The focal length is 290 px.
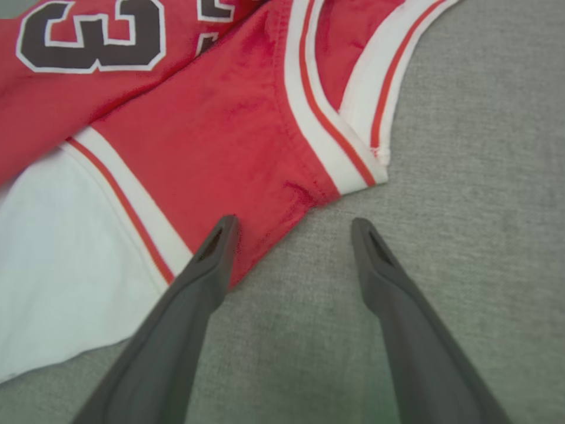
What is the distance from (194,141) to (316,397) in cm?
11.4

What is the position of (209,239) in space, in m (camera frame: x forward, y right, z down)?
(0.093, -0.023, 0.009)

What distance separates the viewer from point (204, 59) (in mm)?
150

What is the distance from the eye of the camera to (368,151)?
0.113 m

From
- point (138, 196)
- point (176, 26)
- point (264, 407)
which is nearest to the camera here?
point (264, 407)

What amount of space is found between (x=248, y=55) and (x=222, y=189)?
0.072 metres

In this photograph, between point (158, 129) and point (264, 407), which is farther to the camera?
point (158, 129)

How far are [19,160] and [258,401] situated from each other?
6.37 inches

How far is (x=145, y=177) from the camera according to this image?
0.422ft

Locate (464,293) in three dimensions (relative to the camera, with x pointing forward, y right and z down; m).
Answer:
(0.093, 0.062, 0.028)

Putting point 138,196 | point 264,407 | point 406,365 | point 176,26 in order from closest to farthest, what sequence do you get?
point 406,365
point 264,407
point 138,196
point 176,26

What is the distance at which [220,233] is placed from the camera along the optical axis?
97 mm

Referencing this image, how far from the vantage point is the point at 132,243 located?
0.120 metres

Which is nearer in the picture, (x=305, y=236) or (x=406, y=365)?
(x=406, y=365)

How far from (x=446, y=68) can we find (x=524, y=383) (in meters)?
0.127

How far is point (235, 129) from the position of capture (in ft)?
0.426

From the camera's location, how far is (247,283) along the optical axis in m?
0.110

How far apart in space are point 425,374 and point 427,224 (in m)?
0.060

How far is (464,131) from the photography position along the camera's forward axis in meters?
0.112

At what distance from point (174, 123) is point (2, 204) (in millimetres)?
98

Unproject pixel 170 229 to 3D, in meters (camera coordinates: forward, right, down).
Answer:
(0.117, -0.044, 0.007)

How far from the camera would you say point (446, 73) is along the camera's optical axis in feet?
0.410

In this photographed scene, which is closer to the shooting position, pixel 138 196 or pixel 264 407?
pixel 264 407
